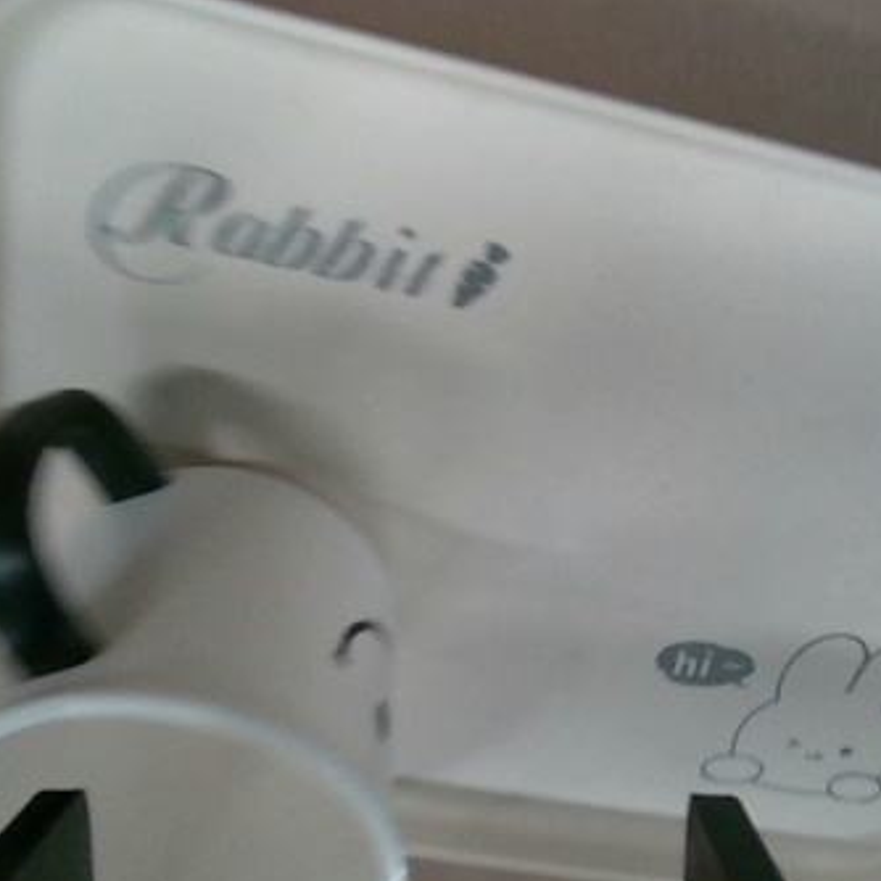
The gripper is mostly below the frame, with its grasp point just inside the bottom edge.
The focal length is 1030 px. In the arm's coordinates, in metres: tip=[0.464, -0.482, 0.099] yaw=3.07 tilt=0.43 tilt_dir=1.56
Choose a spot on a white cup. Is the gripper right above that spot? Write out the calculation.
White cup: pixel (246, 613)
Going straight down, the gripper lands at: (395, 509)
Offset right in the image ≈ -0.027 m
Offset up in the image ≈ 0.014 m (measured parallel to the ground, though from here the point appears below the landing spot)
Image right, in the arm's axes = (cos(yaw), sin(yaw)) = (cos(3.07), sin(3.07)) = (-0.997, 0.072)
Image up, in the arm's axes = (-sin(yaw), cos(yaw)) = (-0.072, -0.997)
Move = offset right × image right + offset up × image up = -0.027 × (-0.997, 0.072) + 0.014 × (-0.072, -0.997) = (0.026, -0.016) m
Target = tip + move = (0.464, -0.482) + (0.026, -0.016) = (0.490, -0.498) m
Length of the move = √(0.026² + (-0.016)²) = 0.031 m
Lined up (within 0.02 m)? 0.031 ≥ 0.02, so no
